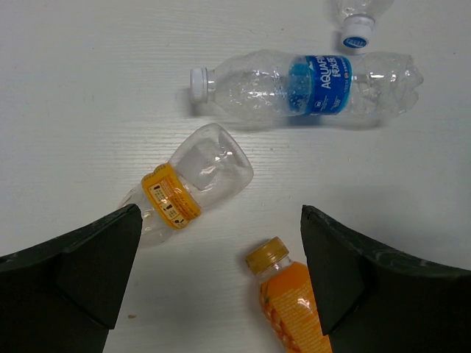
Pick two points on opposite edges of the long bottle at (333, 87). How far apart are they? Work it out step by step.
Actual span ≈ 21.7 cm
Opposite edges: (190, 89), (414, 87)
Apparent span = √((414 − 190)² + (89 − 87)²) = 224 px
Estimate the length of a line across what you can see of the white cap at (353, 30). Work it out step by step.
Actual span ≈ 3.0 cm
Opposite edges: (343, 29), (372, 33)
Apparent span = √((372 − 343)² + (33 − 29)²) = 29 px
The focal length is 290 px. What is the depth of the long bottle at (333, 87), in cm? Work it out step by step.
Distance = focal length × actual span / apparent span = 290 × 21.7 / 224 = 28.1 cm
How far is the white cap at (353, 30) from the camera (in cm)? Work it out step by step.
Distance = focal length × actual span / apparent span = 290 × 3.0 / 29 = 30.0 cm
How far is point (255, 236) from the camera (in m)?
0.296
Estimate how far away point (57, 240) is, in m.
0.095
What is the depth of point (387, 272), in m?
0.066
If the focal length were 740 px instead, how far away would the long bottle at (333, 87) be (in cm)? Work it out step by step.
Distance = focal length × actual span / apparent span = 740 × 21.7 / 224 = 71.7 cm
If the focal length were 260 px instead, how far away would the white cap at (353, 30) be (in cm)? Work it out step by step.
Distance = focal length × actual span / apparent span = 260 × 3.0 / 29 = 26.9 cm
